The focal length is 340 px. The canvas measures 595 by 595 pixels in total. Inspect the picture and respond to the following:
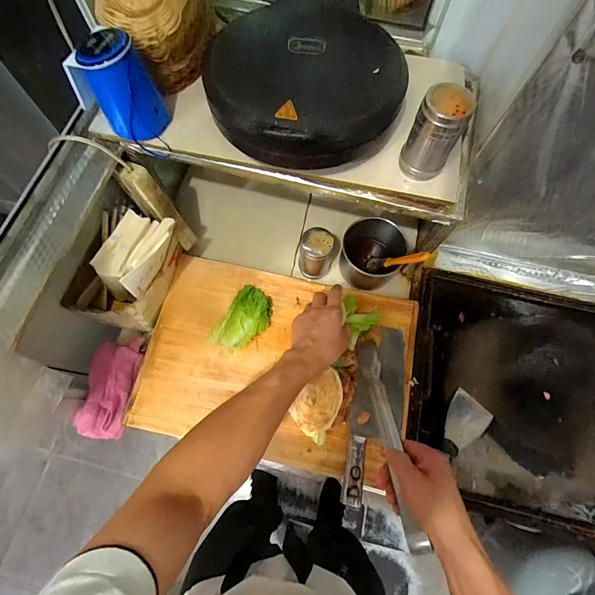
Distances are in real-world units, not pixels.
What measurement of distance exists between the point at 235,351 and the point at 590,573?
3.057 feet

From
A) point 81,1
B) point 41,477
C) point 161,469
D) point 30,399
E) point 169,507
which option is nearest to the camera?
point 169,507

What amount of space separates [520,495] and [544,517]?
45 millimetres

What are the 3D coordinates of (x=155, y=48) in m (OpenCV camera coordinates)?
(-0.197, -0.346, 0.471)

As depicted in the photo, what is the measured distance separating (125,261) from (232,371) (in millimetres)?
264

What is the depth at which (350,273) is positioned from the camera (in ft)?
2.348

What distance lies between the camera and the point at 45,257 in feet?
1.572

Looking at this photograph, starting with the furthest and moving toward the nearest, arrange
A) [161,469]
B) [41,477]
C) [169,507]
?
1. [41,477]
2. [161,469]
3. [169,507]

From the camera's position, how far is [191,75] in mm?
550

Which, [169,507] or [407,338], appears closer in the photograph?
[169,507]

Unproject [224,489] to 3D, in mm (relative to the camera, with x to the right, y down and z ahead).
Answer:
(-75, 199, 351)

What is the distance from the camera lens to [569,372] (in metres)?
0.644

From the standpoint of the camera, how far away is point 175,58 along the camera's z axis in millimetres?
505

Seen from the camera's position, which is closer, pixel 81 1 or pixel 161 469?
pixel 161 469

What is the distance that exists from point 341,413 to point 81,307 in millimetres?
493

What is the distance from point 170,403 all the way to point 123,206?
368mm

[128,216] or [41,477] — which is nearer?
[128,216]

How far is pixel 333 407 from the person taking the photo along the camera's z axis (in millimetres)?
540

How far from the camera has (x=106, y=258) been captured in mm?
548

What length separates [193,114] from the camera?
1.847 feet

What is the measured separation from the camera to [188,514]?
307mm

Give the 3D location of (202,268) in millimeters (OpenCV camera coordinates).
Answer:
(-191, -59, 679)

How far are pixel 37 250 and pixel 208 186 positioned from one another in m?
0.388
